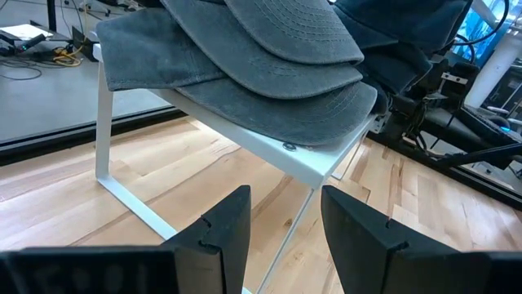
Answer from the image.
1. Along the gripper's axis, how far is the grey hat located at (280,78) ahead of the jaws in centimeters? Use a full sentence.
The forward distance from the fingertips along the gripper's pointing direction to the grey hat located at (280,78) is 9.3 centimeters.
2. Up or down, in the image from the gripper's camera, to point the fingers at the grey hat located at (280,78)? Use a full sentence.
Aiming the end effector at the grey hat located at (280,78) requires, in the camera image, a move up.
